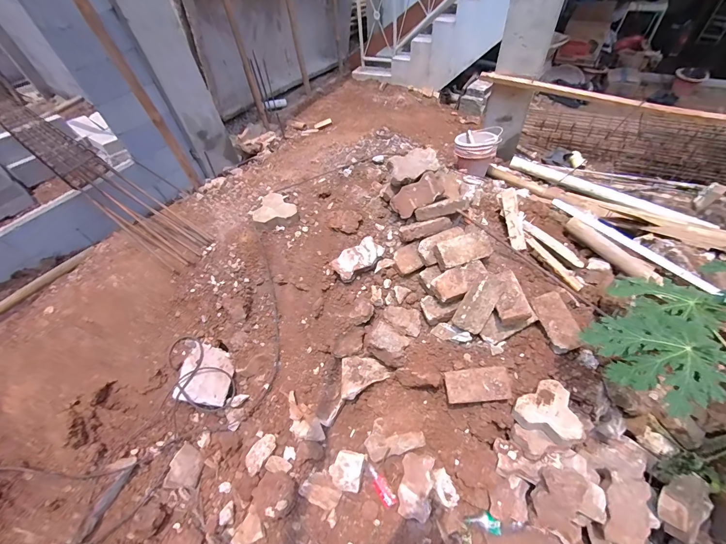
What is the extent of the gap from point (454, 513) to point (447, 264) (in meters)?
0.914

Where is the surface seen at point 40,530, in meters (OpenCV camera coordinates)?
(-1.023, 0.820, 1.018)

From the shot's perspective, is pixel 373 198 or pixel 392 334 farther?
pixel 373 198

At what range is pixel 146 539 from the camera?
110.8cm

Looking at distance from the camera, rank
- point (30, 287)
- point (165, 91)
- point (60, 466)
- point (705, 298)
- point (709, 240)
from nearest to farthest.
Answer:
point (705, 298) < point (60, 466) < point (709, 240) < point (30, 287) < point (165, 91)

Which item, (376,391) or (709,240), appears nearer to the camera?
(376,391)

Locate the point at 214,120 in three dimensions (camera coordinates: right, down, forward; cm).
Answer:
(-115.2, -117.5, 248.9)

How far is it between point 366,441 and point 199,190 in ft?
5.755

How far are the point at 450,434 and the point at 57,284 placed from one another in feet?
6.417

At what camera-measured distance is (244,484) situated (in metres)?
1.243

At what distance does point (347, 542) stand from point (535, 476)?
691 mm

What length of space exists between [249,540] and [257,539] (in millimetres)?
25

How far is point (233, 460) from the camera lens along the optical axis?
1302 millimetres

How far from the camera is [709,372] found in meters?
0.772

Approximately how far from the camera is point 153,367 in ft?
4.396

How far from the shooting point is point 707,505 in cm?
102.1

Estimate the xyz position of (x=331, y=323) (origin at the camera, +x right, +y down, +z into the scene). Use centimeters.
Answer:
(-13.3, 21.4, 134.3)

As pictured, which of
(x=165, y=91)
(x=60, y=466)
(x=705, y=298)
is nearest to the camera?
(x=705, y=298)

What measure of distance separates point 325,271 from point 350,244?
0.161m

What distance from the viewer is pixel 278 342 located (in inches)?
55.09

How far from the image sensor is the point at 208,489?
4.062 ft

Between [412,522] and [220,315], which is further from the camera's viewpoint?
[220,315]

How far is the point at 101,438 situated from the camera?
121.7 centimetres
